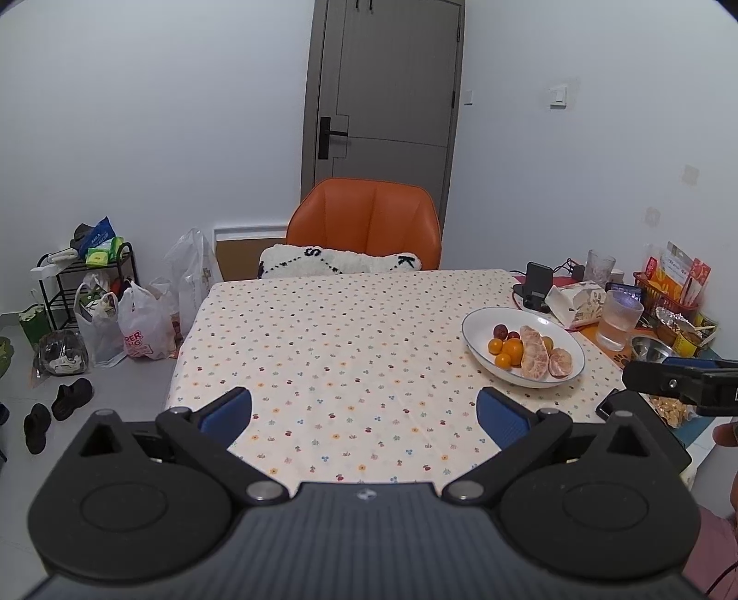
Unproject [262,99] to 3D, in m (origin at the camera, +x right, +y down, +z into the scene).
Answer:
(-0.542, -1.084, 1.486)

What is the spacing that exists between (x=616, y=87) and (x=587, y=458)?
4.351 feet

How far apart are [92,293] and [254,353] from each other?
155.3cm

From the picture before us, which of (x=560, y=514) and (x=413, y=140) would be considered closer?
(x=560, y=514)

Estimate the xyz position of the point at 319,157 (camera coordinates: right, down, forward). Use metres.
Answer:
(-0.251, -0.809, 1.710)

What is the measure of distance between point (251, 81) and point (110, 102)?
0.812 metres

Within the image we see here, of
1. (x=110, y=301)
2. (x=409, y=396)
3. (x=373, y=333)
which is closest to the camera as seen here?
(x=409, y=396)

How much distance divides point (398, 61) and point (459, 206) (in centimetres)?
92.4

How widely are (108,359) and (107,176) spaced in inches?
39.35

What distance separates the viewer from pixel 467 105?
1.653m

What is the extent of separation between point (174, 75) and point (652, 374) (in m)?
2.047

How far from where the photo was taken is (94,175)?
4.444 ft

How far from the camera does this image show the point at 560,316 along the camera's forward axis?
618 mm

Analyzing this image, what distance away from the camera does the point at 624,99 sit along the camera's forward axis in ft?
2.436

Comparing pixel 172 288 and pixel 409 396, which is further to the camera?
pixel 172 288

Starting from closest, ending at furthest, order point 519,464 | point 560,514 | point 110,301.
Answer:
point 560,514
point 519,464
point 110,301

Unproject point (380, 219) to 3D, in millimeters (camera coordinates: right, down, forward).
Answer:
(44, -277, 1052)

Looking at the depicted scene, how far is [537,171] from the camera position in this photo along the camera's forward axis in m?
1.251

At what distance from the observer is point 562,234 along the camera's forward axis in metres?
1.169

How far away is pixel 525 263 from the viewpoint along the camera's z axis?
1410mm

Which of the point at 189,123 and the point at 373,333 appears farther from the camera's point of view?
the point at 189,123

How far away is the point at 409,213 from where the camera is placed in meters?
1.009

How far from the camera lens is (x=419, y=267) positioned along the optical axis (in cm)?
96.6
